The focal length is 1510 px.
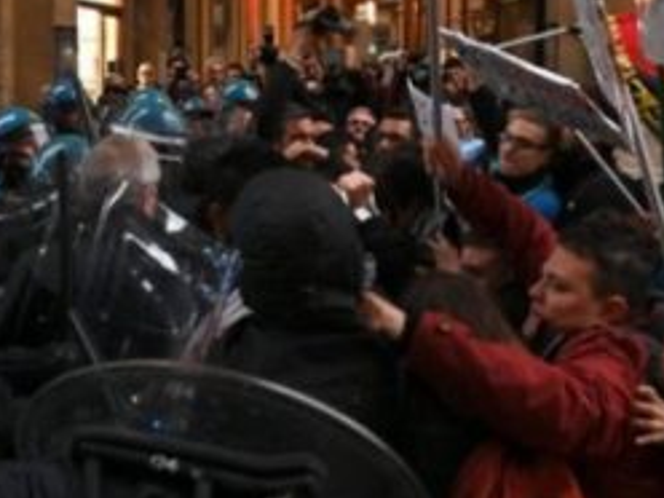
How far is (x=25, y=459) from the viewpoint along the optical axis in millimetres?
2466

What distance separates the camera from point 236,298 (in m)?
3.28

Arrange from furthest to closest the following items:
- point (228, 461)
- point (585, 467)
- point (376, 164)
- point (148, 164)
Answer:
point (376, 164), point (148, 164), point (585, 467), point (228, 461)

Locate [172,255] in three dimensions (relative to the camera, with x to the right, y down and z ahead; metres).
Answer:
(-0.36, 0.02, 3.44)

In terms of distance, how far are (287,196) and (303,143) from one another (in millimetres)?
4447

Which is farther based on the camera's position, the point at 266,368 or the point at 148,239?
the point at 148,239

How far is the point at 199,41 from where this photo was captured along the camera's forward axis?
28725 mm

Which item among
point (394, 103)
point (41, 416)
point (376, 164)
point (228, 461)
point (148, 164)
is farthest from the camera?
point (394, 103)

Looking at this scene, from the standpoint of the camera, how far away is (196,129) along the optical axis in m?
9.71

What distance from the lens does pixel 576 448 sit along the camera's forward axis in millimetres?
2864

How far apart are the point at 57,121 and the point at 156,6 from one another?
13.5 metres

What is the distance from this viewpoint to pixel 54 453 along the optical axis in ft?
7.85

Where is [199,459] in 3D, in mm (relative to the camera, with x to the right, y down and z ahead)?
(-190, 300, 2153)

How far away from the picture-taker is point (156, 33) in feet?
78.3

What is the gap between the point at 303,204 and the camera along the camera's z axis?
9.10 feet

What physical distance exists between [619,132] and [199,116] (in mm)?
8119

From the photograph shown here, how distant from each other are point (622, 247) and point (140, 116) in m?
6.27

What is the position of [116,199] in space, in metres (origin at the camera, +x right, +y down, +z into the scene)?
(-0.55, -0.13, 3.83)

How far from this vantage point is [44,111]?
11.6 metres

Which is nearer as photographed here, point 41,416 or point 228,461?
point 228,461

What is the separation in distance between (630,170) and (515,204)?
7.33 ft

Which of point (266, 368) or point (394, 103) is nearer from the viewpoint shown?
point (266, 368)

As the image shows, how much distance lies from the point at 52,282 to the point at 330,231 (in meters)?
0.92
